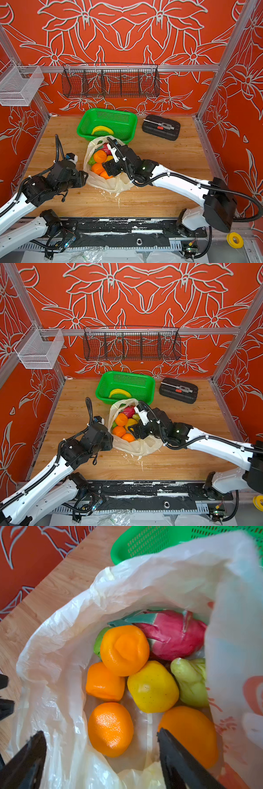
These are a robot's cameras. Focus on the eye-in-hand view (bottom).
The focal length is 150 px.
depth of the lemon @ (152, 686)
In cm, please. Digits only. 22.0
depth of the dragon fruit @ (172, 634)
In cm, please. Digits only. 24.2
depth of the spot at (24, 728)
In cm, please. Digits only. 14.6
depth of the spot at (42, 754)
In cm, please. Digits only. 8.1
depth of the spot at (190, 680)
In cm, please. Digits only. 22.2
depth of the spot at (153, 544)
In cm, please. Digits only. 39.9
